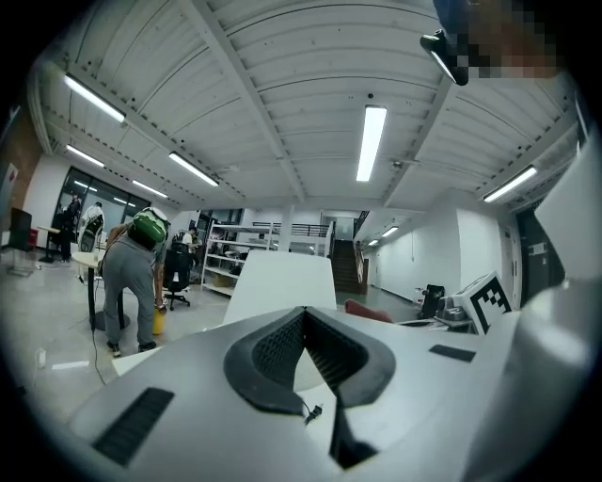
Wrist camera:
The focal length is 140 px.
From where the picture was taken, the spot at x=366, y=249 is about 5.07 metres away.
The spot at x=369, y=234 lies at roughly 4.76 metres from the camera.
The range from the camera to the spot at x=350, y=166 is 2.28 metres.
